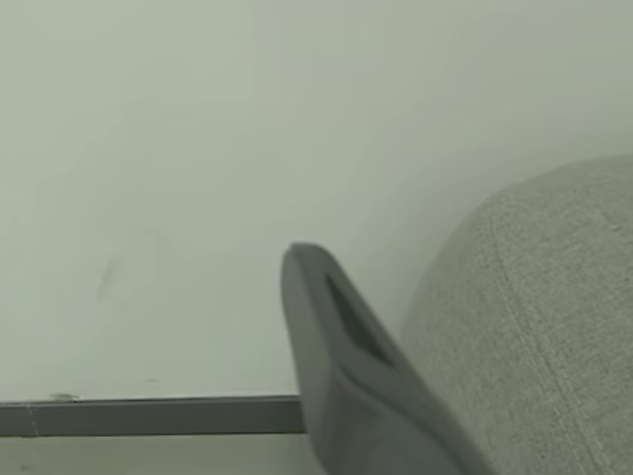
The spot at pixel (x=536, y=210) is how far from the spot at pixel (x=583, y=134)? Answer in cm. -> 15.5 cm
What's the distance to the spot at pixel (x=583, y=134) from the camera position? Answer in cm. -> 50.7 cm
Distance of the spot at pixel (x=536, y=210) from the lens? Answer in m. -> 0.373 m
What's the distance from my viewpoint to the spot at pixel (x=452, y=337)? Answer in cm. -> 36.5 cm
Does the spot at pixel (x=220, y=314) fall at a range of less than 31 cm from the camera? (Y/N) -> N
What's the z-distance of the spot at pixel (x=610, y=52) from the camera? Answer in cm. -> 47.5 cm
